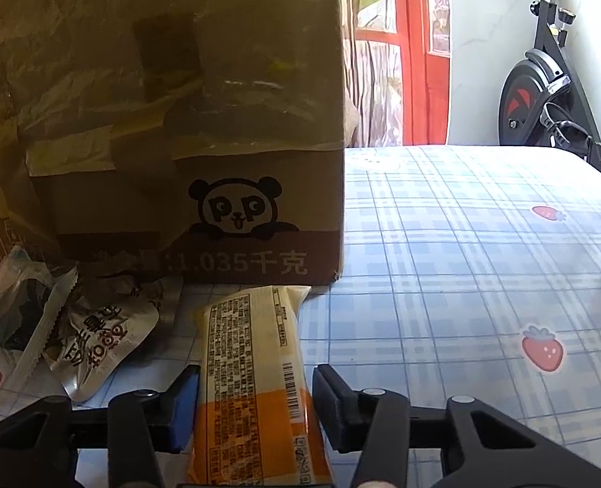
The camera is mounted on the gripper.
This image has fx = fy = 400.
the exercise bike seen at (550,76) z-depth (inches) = 38.4
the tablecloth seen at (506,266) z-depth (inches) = 9.2
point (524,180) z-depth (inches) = 13.7
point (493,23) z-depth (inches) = 51.2
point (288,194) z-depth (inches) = 7.7
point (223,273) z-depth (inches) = 8.8
